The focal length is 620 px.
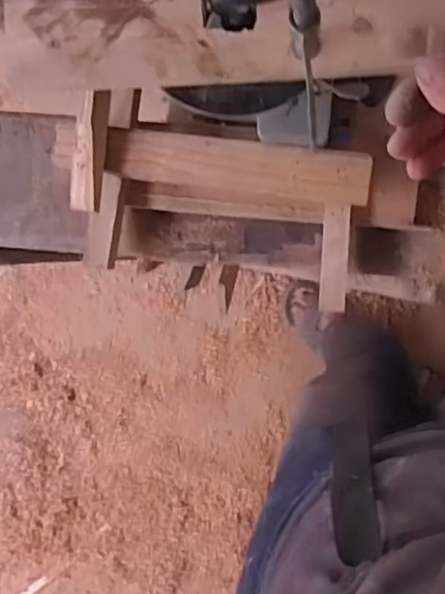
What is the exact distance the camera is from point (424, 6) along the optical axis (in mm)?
405

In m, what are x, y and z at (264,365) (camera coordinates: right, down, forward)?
(0.091, 0.145, 1.303)

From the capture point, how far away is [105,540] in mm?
1368

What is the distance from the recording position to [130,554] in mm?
1362

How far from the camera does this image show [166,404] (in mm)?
1333

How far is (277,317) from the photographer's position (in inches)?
50.83

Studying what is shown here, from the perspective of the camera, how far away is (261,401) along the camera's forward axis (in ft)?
4.28

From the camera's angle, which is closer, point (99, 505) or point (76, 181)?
point (76, 181)

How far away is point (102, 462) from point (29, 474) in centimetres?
16.3

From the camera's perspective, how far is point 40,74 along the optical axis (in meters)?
0.45

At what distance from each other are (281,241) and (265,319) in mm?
650

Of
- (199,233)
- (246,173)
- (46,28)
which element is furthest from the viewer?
(199,233)

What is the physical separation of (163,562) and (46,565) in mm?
261

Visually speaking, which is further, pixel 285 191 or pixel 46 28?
pixel 285 191

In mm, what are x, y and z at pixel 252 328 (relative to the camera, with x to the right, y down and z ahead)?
(64, 67, 1297)

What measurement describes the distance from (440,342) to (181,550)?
2.342 ft

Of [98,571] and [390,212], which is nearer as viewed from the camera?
[390,212]

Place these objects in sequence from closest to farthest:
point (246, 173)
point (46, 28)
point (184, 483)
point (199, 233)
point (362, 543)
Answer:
1. point (362, 543)
2. point (46, 28)
3. point (246, 173)
4. point (199, 233)
5. point (184, 483)

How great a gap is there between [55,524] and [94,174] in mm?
1028

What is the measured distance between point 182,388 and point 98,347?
0.657 feet

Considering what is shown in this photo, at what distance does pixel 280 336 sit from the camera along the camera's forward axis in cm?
129.6

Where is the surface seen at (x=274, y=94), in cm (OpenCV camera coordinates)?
(3.8, -14.6, 44.3)

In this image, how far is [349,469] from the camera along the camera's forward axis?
0.45 metres
